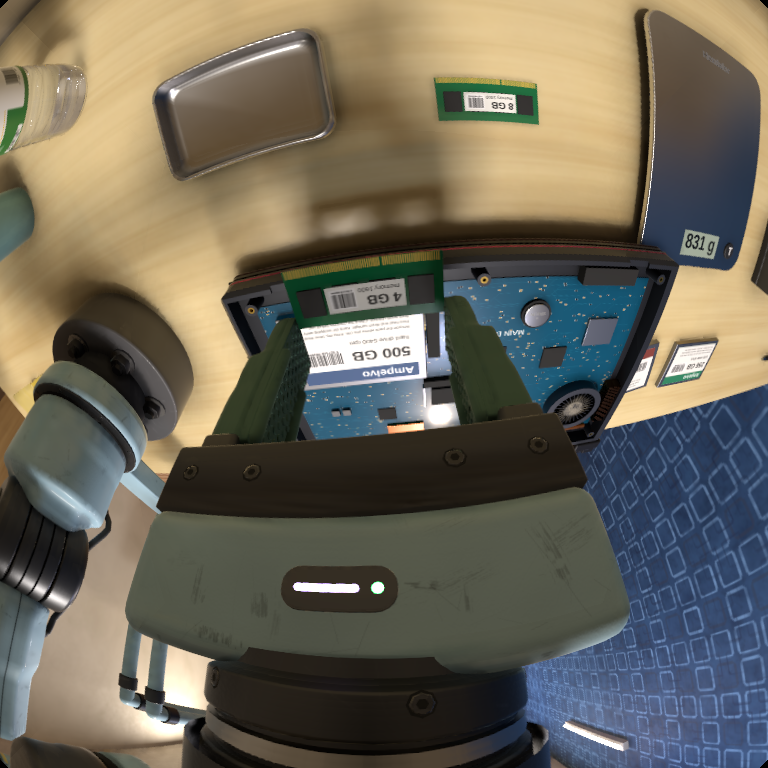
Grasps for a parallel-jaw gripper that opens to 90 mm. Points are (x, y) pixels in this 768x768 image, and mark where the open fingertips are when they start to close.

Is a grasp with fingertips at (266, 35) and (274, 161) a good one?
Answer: Yes

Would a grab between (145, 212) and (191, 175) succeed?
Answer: No

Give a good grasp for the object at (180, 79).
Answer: [[232, 47], [259, 166]]

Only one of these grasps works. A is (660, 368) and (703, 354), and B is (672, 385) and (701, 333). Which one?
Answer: B

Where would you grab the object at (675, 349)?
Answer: [[676, 385], [701, 332]]

